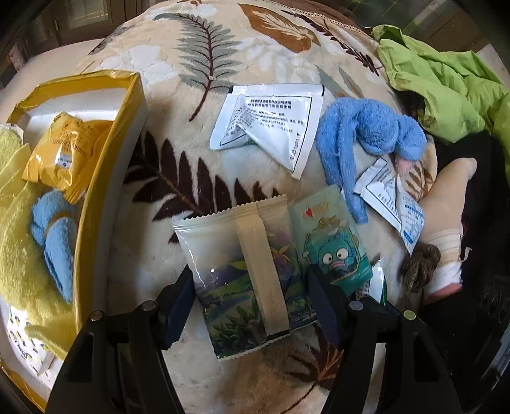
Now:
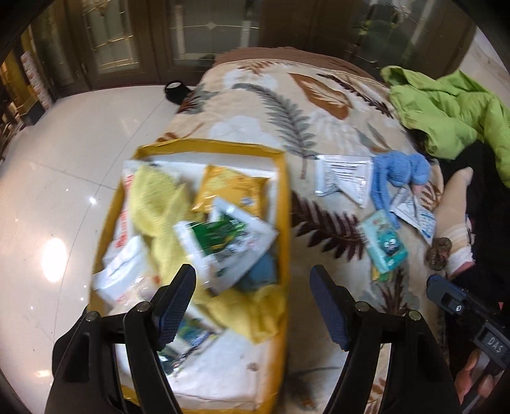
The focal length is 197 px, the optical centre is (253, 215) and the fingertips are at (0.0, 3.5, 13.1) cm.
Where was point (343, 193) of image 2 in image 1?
[260, 147]
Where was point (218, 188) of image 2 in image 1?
[41, 144]
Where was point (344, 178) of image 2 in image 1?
[268, 122]
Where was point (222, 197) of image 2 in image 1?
[40, 158]
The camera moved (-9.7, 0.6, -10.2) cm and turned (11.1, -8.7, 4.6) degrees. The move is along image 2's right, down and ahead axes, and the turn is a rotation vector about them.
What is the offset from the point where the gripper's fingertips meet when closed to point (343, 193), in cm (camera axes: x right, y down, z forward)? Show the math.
In image 1: (260, 147)
Lens distortion: too large to triangulate
Depth ≈ 24.7 cm
Right of the camera ≈ 12.3 cm
Down from the camera ≈ -3.0 cm
Offset = (right, down, depth) - fingertips = (12.3, -3.0, 24.7) - (0.0, 3.5, 13.1) = (12.3, -6.5, 11.6) cm
Between the fingers? no
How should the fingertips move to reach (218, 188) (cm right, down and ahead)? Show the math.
In image 1: (41, 144)
Lens distortion: too large to triangulate
Depth ≈ 19.5 cm
Right of the camera = (x - centre x) × depth / focal length = (218 - 253) × 19.5 / 197 = -3.5 cm
Down from the camera = (y - centre y) × depth / focal length = (188 - 215) × 19.5 / 197 = -2.7 cm
Offset = (right, down, depth) - fingertips = (-3.5, -2.7, 19.5) - (0.0, 3.5, 13.1) = (-3.5, -6.2, 6.4) cm
Between the fingers? no
